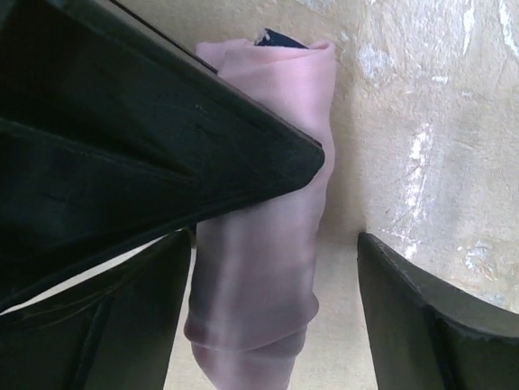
<question>How far must I translate sideways so my jaws align with the pink fabric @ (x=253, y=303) in centimeters?</question>
<answer>0.4 centimeters to the left</answer>
